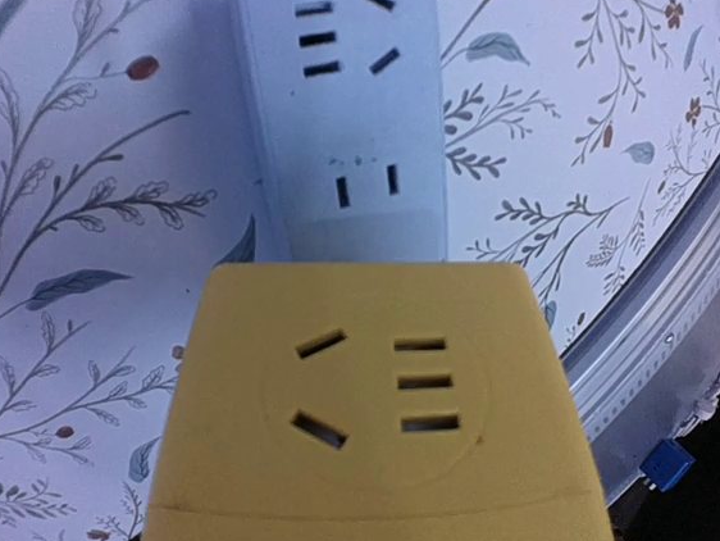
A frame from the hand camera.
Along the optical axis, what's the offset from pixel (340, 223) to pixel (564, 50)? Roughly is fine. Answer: Roughly 0.03 metres.
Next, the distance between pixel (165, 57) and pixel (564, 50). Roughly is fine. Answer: Roughly 0.13 metres.
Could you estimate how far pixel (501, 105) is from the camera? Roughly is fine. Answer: I'd say 0.14 metres.
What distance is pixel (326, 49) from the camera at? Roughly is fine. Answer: Roughly 0.08 metres from the viewpoint.
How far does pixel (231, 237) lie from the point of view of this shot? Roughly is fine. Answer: It's about 0.12 metres away.
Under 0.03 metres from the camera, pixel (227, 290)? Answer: No.
